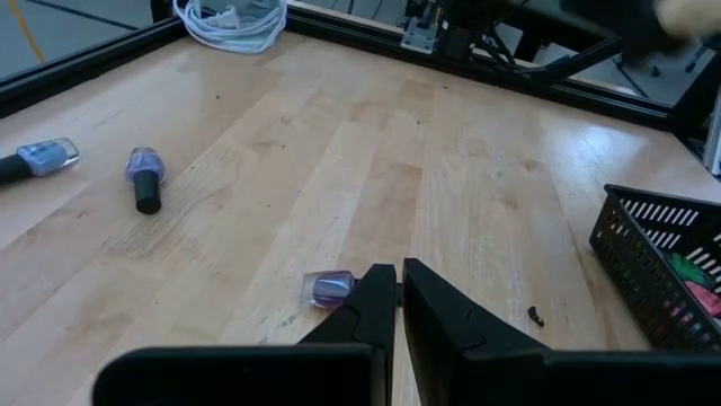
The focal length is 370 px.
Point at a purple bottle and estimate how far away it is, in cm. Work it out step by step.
Location: (329, 285)
Endpoints: (328, 271), (328, 308)
Size in pixels = 308 - 271 = 37 px
Real size ≈ 2.2 cm
Distance from the camera = focal length · real size / size in pixels = 370 · 2.2 / 37 = 22.0 cm
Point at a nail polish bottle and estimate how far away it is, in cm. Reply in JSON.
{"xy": [147, 174], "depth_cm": 25.9}
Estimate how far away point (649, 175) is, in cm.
44.1
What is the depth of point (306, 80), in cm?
46.1
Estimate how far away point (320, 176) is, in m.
0.32
